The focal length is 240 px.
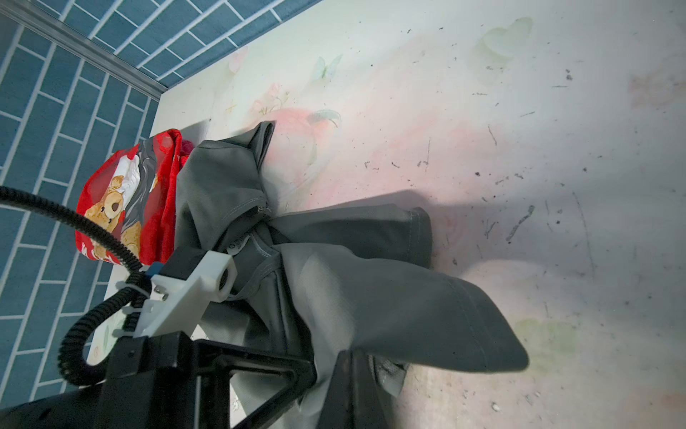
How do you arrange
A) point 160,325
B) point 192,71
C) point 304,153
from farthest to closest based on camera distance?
point 192,71
point 304,153
point 160,325

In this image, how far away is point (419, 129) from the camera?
219 mm

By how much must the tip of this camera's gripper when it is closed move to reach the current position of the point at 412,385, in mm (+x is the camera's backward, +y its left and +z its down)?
(-82, -49, 62)

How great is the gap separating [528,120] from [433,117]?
7.0 centimetres

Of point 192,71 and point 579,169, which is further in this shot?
point 192,71

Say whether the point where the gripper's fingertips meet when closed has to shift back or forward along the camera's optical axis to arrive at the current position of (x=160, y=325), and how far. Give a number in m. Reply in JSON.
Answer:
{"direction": "forward", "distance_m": 0.036}

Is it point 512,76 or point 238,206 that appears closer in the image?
point 512,76

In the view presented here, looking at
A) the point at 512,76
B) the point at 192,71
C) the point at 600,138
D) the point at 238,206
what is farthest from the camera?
the point at 192,71

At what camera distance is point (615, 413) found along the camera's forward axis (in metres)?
0.126

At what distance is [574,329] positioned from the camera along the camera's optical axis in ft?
0.460

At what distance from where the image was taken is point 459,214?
0.610ft

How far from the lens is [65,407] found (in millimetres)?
107

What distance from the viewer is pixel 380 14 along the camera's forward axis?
10.82 inches

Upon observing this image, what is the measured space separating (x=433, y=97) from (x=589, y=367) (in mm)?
208

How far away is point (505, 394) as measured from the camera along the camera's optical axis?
0.150m

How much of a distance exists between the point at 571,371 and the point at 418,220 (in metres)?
0.122

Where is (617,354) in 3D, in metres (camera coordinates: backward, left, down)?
(-0.130, -0.146, 0.067)

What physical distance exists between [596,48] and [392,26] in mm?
178

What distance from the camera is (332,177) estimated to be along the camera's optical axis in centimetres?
25.9

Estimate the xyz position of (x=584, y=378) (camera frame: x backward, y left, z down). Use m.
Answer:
(-0.134, -0.133, 0.082)

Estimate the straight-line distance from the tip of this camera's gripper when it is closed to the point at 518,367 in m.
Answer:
0.117

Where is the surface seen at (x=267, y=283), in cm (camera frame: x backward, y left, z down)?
(-21.4, 7.1, 5.2)

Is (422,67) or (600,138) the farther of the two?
(422,67)

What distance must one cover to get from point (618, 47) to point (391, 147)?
0.522 feet

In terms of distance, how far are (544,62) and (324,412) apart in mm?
248

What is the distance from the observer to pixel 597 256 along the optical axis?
0.465 ft

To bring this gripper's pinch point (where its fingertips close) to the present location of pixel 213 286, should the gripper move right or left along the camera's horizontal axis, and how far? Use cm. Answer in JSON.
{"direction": "left", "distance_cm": 8.9}
